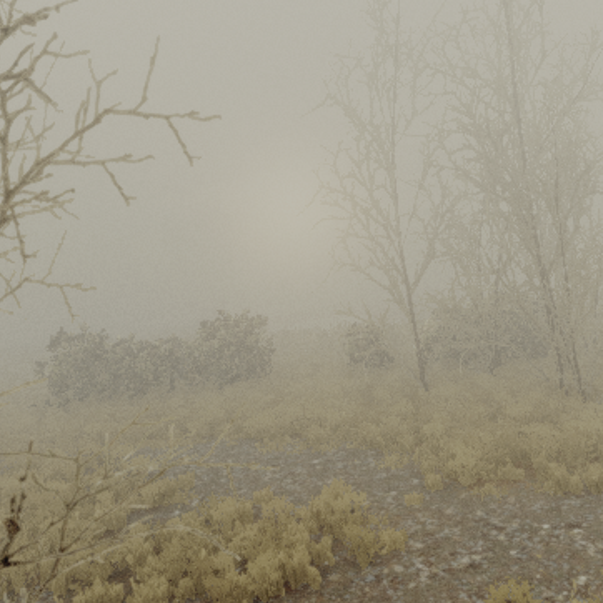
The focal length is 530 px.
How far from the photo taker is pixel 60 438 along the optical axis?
1789 centimetres

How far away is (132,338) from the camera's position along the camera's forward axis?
2581 centimetres

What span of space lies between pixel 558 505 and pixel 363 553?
3.79 meters

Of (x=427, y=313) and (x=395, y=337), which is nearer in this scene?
(x=395, y=337)

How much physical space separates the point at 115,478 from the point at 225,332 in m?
12.4

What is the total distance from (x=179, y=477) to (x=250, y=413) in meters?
5.16

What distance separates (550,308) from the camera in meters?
16.5

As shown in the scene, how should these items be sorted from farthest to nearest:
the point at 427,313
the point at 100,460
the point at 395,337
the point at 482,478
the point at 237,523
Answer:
the point at 427,313
the point at 395,337
the point at 100,460
the point at 482,478
the point at 237,523

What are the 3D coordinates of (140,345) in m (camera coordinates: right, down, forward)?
(-7.44, 1.87, 25.69)

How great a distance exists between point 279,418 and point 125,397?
9779mm

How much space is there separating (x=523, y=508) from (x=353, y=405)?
7.55 m

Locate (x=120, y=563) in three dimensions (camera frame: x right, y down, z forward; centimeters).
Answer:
(-298, 425, 976)

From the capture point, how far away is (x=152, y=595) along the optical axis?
8.37m

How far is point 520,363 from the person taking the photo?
22.0 meters

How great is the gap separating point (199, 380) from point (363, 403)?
10.5m

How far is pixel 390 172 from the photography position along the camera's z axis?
62.8 feet

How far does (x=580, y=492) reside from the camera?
403 inches

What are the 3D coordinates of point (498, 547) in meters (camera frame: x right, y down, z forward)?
(3.06, 3.69, 8.82)

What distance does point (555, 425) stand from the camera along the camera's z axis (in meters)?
13.9

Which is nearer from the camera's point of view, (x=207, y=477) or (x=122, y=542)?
(x=122, y=542)

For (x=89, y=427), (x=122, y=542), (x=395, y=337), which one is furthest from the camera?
(x=395, y=337)

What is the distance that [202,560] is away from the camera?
865cm

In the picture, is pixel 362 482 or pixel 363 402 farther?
pixel 363 402
